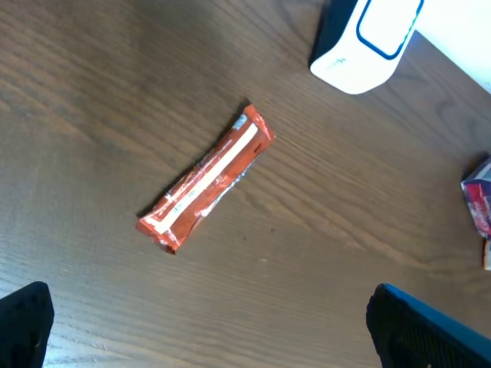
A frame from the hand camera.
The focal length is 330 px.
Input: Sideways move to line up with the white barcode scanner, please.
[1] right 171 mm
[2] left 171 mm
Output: 1
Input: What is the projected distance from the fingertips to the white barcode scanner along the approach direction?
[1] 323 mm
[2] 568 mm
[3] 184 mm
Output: 1
